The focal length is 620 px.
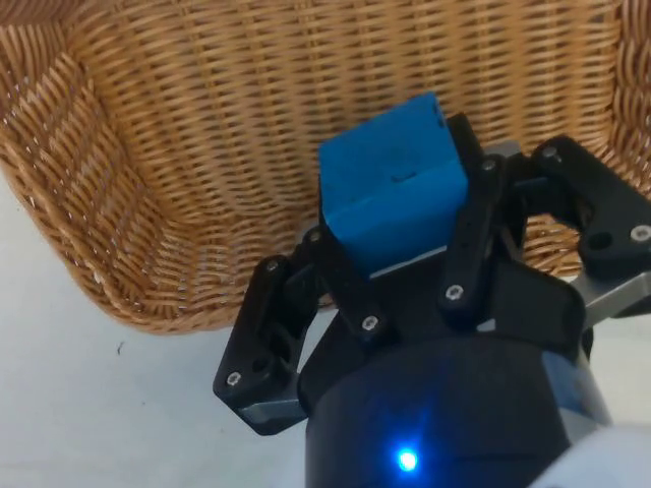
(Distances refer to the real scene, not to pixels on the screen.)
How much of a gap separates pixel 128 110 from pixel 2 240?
0.431 ft

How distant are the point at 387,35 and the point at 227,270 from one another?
146 millimetres

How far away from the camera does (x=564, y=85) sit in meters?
0.292

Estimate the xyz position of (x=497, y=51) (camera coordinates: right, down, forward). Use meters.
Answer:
(0.077, -0.092, 0.280)

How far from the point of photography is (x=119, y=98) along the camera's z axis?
29.3 centimetres

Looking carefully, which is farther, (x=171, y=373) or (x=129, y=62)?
(x=171, y=373)

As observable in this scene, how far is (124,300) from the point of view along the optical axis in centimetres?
31.3

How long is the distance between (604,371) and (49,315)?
394 mm

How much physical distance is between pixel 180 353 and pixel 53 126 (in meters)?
0.213

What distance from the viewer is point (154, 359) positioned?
1.462 feet

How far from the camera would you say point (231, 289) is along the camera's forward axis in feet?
1.071

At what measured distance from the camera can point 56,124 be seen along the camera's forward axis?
27.1cm

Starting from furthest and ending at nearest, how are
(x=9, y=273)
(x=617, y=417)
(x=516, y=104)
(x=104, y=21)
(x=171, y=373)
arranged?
(x=617, y=417)
(x=171, y=373)
(x=9, y=273)
(x=516, y=104)
(x=104, y=21)

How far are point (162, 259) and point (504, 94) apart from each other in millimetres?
193

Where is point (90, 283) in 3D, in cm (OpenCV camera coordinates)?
(-11.5, 1.4, 30.2)

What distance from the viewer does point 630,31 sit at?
0.273 metres

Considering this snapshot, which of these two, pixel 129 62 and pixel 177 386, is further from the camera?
pixel 177 386

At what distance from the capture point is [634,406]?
0.493 metres

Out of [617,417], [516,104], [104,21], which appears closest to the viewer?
[104,21]

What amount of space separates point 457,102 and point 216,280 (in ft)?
0.503

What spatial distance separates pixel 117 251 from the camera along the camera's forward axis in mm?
311

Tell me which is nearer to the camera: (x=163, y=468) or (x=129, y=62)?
(x=129, y=62)

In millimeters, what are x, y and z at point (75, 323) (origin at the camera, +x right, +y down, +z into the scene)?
(-169, 46, 418)
